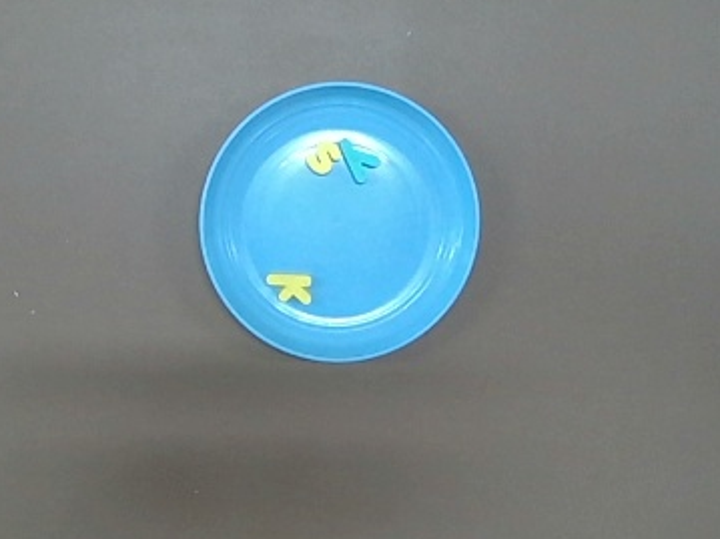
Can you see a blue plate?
Yes.
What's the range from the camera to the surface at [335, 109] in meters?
0.55 m or so.
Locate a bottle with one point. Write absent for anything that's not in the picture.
absent
